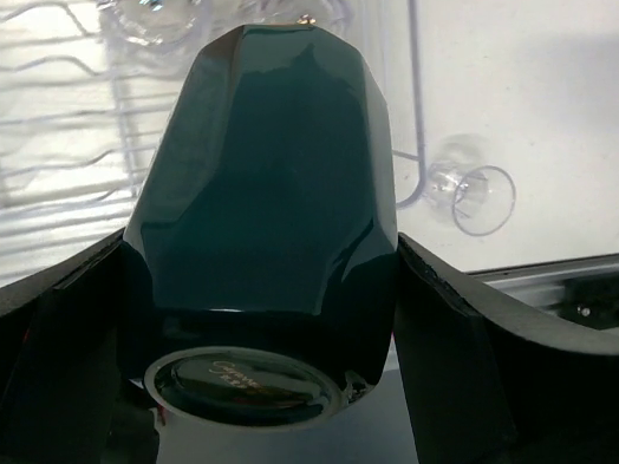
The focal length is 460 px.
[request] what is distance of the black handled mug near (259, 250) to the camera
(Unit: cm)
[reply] Approx. 10.0 centimetres
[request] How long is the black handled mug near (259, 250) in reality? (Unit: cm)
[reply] Approx. 12.1 centimetres
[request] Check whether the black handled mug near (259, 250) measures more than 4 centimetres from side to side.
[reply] Yes
